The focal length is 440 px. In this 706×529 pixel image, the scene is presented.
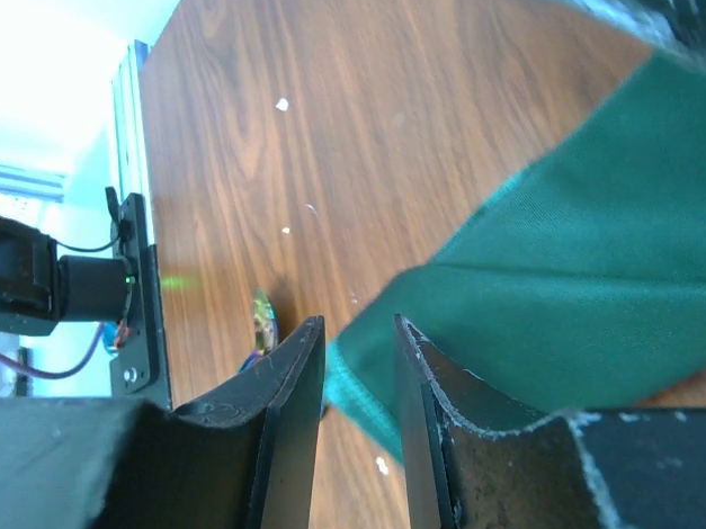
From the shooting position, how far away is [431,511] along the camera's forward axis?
0.070 meters

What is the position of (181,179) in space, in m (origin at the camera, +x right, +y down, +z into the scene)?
(-0.157, -0.078, 0.409)

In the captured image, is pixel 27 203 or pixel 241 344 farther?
pixel 27 203

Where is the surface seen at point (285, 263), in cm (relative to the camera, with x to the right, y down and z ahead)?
(-4.3, 0.0, 28.4)

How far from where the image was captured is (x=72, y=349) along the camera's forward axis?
60.4 centimetres

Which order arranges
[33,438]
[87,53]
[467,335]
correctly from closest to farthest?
[33,438] < [467,335] < [87,53]

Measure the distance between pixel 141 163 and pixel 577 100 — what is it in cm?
44.9

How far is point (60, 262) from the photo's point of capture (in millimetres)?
400

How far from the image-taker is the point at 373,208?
0.234 metres

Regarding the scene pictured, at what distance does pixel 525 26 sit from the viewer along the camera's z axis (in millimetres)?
181

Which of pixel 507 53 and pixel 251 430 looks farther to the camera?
pixel 507 53

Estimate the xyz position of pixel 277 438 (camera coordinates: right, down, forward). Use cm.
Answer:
(-1.2, 2.7, 6.8)

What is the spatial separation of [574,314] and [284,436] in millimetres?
97

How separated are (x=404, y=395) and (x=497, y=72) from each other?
14.8cm

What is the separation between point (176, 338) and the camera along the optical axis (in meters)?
0.390

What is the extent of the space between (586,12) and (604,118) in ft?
0.194

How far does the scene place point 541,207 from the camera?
0.143 metres

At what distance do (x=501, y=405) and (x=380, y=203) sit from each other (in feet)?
0.550

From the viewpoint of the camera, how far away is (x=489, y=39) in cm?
19.3

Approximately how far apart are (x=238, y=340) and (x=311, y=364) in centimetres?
22.2

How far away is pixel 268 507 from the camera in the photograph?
67 millimetres

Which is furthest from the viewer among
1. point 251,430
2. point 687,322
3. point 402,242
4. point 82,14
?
point 82,14

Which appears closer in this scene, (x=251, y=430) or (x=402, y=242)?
(x=251, y=430)
